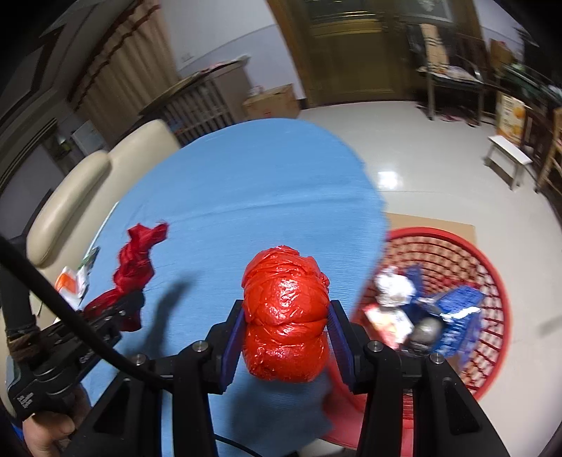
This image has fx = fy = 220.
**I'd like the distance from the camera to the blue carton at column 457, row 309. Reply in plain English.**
Around 20 centimeters.

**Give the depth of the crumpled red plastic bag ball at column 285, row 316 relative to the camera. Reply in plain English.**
It's about 10 centimeters away.

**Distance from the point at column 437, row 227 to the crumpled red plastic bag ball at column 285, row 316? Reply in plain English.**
I'd say 43 centimeters.

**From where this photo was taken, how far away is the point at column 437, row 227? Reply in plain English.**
It's 37 centimeters away.

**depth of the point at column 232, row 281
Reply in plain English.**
The point at column 232, row 281 sits about 24 centimeters away.

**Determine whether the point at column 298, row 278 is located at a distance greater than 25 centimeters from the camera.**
no

